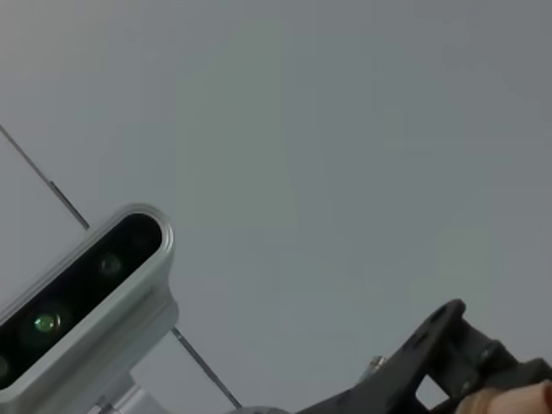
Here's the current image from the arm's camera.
Could you tell me how far apart the point at (523,257) and the point at (348,207) really are (cm)?
Answer: 15.0 centimetres.
From this vantage point, how far off is the point at (144,75) (cm)?
Answer: 72.6 centimetres.
Estimate how far from the lens the point at (523,257) is. Measure in cm.
Answer: 78.6 centimetres.
